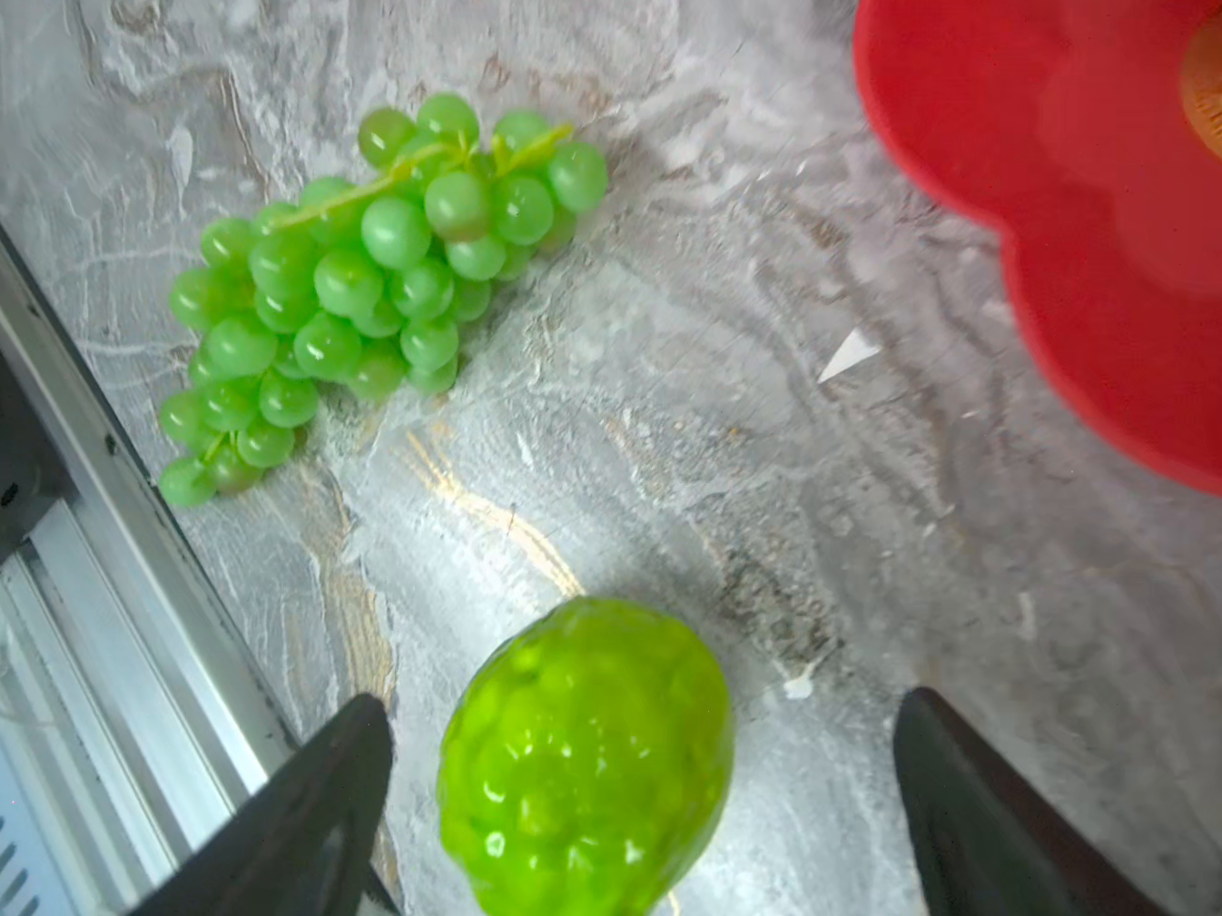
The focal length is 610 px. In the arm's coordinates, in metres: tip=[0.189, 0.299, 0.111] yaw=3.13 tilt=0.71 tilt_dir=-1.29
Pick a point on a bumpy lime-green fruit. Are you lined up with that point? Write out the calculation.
Bumpy lime-green fruit: pixel (586, 767)
Going straight down, the gripper lands at: (726, 625)
Offset right in the picture ~ -0.023 m
Offset up in the picture ~ -0.018 m
Picture right, in the arm's axes = (cos(yaw), sin(yaw)) = (cos(3.13), sin(3.13)) = (-1.000, 0.012)
Picture up, in the arm's axes = (-sin(yaw), cos(yaw)) = (-0.012, -1.000)
Move = offset right * picture right + offset up * picture up = -0.023 * (-1.000, 0.012) + (-0.018) * (-0.012, -1.000) = (0.023, 0.018) m
New position = tip + move = (0.189, 0.299) + (0.023, 0.018) = (0.212, 0.317) m
Distance to move = sqrt(0.023**2 + 0.018**2) = 0.029 m
Lined up (within 0.02 m)? 0.029 >= 0.02, so no
